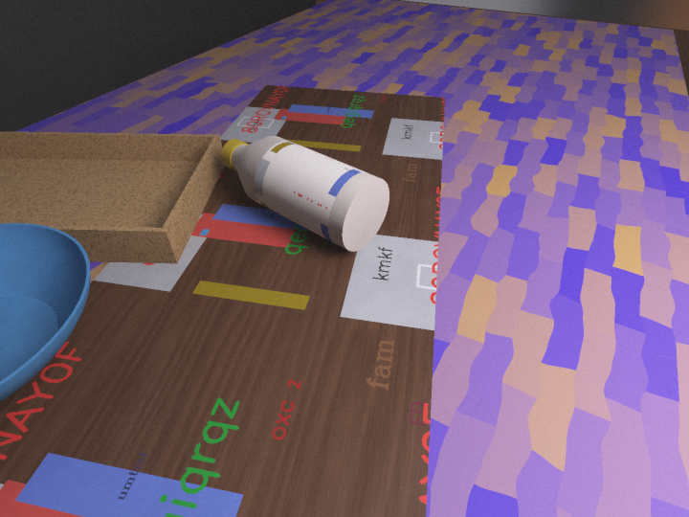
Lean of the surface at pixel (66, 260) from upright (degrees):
37
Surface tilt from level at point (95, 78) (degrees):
90
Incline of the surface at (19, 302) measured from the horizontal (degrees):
0
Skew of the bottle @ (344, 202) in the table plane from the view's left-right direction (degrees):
39
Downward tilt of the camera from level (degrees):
42
